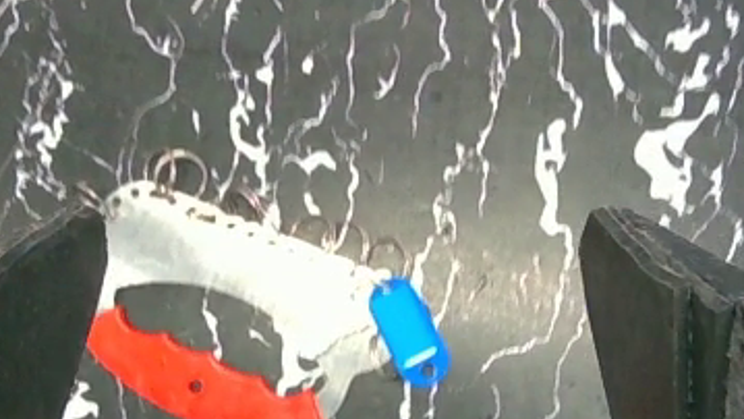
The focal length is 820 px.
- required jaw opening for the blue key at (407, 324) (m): 0.022
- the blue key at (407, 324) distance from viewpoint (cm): 34.8
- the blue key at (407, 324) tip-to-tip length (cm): 4.9
